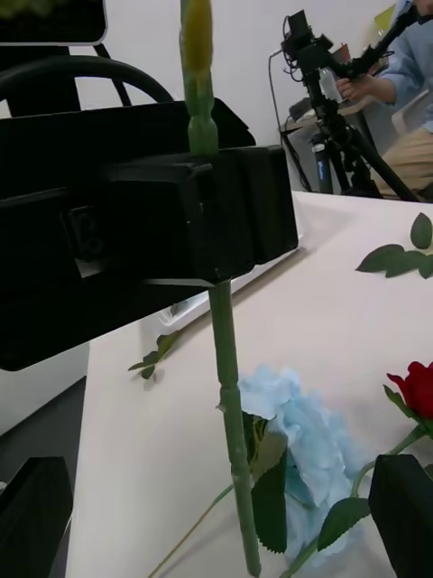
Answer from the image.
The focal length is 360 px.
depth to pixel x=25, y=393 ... 258.7 centimeters
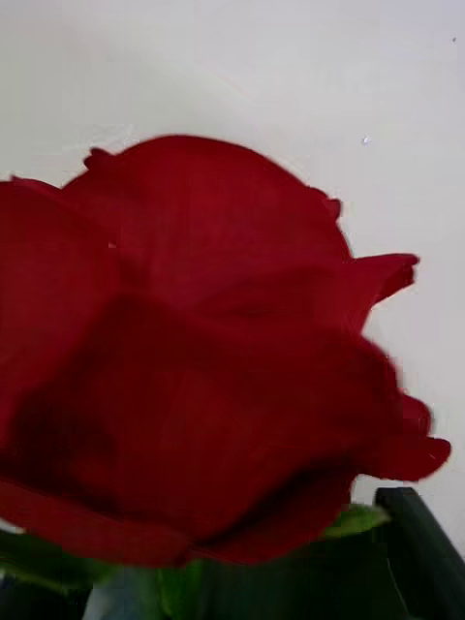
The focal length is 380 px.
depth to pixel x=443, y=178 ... 10.8 centimeters
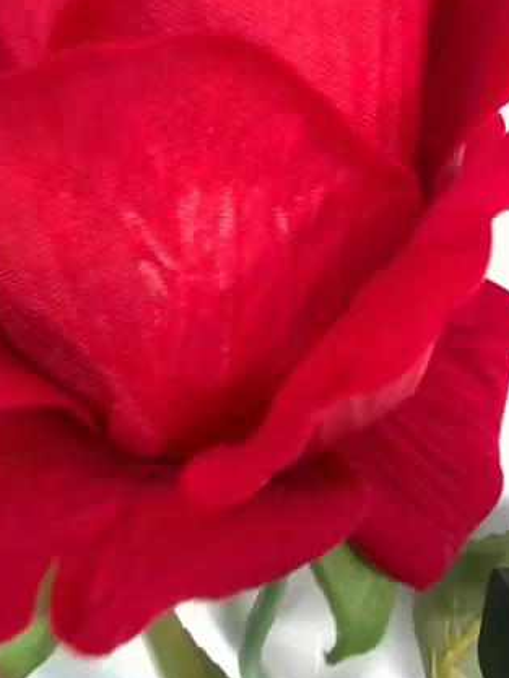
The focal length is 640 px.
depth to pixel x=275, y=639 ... 12.2 centimeters
